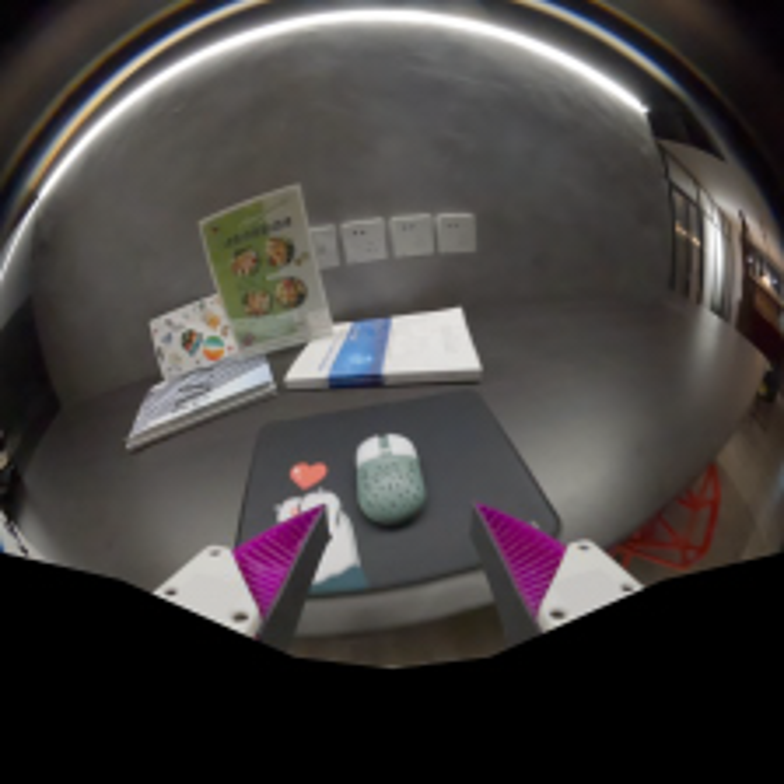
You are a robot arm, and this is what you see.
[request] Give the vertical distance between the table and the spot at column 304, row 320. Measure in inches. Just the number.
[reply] 2.4
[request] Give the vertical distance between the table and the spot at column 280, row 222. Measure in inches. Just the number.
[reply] 10.4
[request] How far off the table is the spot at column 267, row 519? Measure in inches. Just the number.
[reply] 0.0
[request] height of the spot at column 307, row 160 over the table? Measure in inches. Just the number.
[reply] 15.6
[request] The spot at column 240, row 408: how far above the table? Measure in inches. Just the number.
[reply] 0.0
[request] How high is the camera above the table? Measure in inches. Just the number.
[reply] 9.3
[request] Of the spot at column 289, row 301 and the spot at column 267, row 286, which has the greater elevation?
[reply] spot at column 267, row 286
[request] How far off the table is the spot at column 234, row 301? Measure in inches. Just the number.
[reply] 5.2
